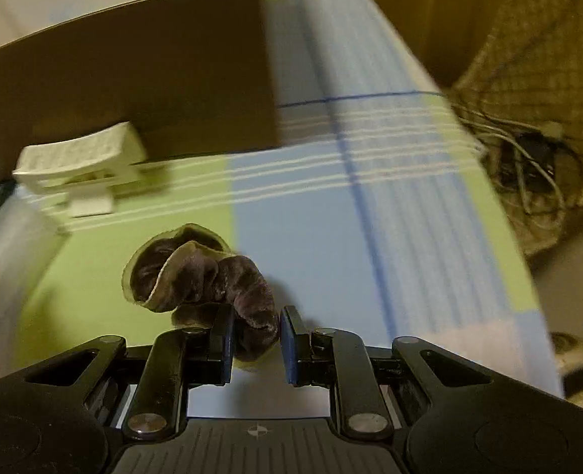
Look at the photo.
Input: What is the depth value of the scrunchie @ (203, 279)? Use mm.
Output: 124 mm or so.
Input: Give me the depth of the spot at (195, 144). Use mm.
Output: Around 231 mm.
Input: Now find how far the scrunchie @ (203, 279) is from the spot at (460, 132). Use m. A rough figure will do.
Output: Around 0.21 m.
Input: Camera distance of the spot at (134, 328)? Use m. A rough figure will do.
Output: Maybe 0.19 m.
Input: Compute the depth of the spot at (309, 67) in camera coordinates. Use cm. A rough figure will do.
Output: It's roughly 28 cm from the lens.
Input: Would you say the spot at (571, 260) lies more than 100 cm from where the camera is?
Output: No.
